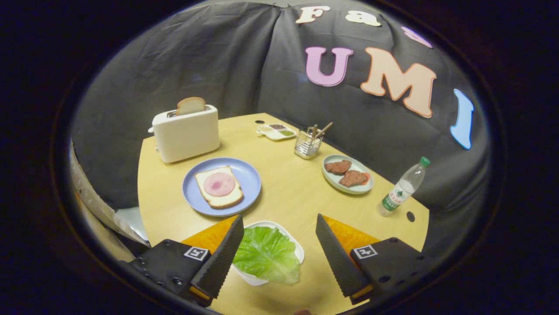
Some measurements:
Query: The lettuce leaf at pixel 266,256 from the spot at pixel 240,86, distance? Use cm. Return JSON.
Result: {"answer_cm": 108.3}
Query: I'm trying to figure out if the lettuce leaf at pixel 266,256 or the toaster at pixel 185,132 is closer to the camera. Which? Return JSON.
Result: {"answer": "lettuce leaf"}
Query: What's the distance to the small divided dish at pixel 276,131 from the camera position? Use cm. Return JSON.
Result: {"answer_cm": 66.5}
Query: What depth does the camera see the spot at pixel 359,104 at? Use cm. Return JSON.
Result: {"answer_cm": 54.1}
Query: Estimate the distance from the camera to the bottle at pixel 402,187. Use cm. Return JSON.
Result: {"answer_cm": 27.8}
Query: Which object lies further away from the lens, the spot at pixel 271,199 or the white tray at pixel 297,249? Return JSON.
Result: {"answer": "spot at pixel 271,199"}
